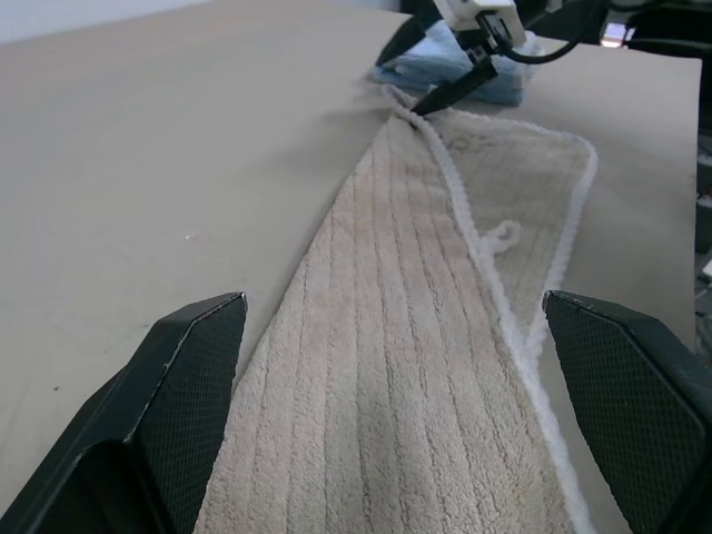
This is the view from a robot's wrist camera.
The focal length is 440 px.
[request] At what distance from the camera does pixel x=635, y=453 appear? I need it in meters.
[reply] Roughly 0.068 meters.
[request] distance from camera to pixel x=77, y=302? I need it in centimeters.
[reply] 21.1 centimeters.
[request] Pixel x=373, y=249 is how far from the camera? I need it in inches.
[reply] Close to 9.2 inches.
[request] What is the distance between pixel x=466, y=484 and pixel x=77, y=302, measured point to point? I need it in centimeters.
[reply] Around 19.3 centimeters, point to point.
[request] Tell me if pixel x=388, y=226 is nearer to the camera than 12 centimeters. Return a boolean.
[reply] false
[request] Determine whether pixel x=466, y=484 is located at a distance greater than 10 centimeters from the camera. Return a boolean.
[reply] true
